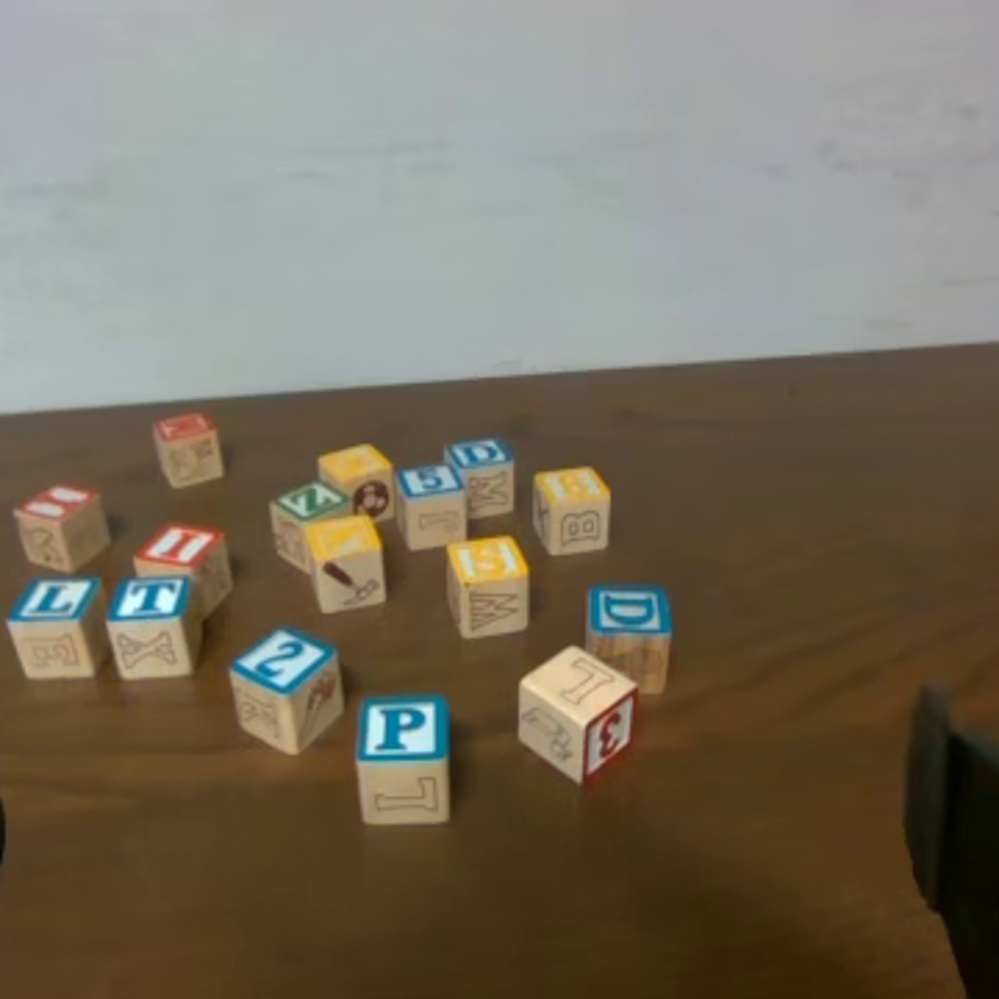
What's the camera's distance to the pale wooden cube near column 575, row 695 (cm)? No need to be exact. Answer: 31 cm.
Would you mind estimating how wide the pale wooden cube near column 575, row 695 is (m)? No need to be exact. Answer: 0.04 m.
